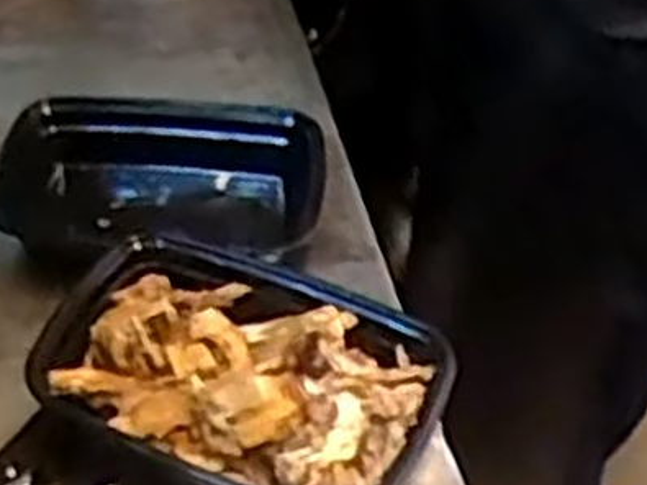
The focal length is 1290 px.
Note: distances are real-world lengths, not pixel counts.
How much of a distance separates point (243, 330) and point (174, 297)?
45 millimetres

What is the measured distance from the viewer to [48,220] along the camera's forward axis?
896mm

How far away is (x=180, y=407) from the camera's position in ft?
2.267

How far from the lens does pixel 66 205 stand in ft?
2.947

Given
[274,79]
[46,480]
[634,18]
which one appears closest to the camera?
[46,480]

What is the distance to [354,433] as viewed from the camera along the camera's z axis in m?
0.680

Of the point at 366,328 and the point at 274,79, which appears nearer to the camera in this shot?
the point at 366,328

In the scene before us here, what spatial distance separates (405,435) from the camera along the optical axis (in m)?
0.672

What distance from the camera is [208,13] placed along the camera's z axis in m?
1.036

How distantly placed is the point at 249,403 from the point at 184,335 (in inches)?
2.69

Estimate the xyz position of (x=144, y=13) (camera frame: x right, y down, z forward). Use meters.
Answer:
(-0.143, -0.184, 1.029)

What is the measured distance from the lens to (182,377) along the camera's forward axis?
696 millimetres

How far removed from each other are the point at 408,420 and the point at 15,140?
36.2cm

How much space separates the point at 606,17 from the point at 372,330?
0.272 meters

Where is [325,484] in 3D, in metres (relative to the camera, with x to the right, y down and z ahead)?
(0.000, 0.124, 0.670)

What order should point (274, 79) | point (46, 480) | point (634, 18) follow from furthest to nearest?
point (274, 79) → point (634, 18) → point (46, 480)

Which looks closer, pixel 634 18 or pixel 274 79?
pixel 634 18

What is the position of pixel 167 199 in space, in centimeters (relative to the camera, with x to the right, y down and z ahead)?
(-10.7, -3.0, 88.6)

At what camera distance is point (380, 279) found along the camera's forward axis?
84.8cm

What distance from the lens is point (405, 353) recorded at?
0.720 meters

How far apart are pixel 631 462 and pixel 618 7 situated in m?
0.879

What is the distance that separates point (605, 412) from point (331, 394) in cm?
78.5
